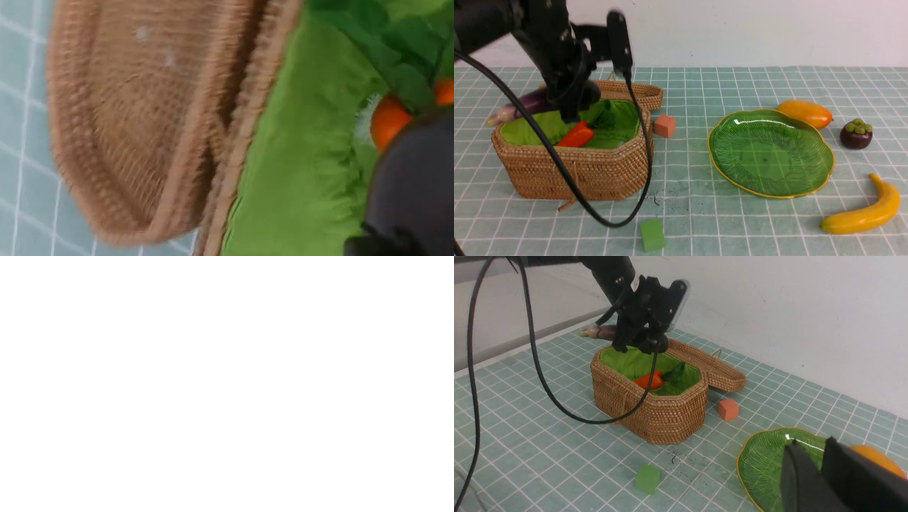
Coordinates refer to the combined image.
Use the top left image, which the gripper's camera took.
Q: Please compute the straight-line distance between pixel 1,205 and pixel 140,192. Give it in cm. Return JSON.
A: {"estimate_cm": 21.4}
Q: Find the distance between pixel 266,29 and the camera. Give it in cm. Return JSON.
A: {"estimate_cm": 23.6}
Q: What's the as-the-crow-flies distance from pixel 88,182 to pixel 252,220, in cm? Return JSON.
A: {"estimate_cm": 14.7}
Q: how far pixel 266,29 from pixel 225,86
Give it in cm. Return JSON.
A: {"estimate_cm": 3.5}
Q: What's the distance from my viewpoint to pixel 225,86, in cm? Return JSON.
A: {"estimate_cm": 26.3}
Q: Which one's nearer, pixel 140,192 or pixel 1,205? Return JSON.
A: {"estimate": "pixel 140,192"}
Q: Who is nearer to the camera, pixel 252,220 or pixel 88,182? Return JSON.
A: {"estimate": "pixel 252,220"}
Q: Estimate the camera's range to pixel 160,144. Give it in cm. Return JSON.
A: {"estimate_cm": 39.5}
